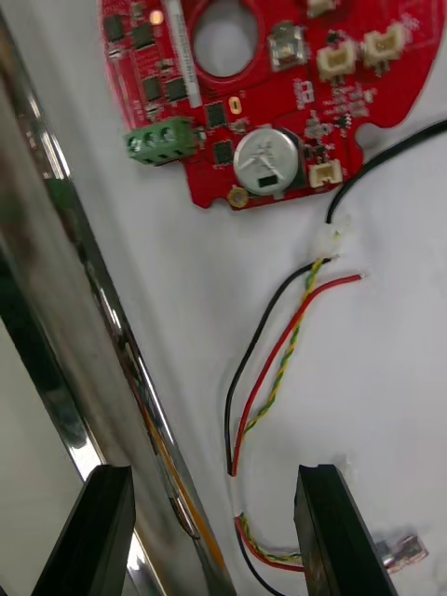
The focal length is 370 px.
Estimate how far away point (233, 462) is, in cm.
14.9
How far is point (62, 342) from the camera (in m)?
0.114
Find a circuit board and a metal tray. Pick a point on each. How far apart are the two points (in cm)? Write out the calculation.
Circuit board: at (269, 93), depth ≈ 10.0 cm
Metal tray: at (56, 279), depth ≈ 11.4 cm
Difference in the image plane ≈ 8.2 cm
Depth difference = 11.4 − 10.0 = 1.4 cm
Straight-line distance = √(difference in the image plane² + depth difference²) = √(8.2² + 1.4²) = 8.3 cm
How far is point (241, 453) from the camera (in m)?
0.151
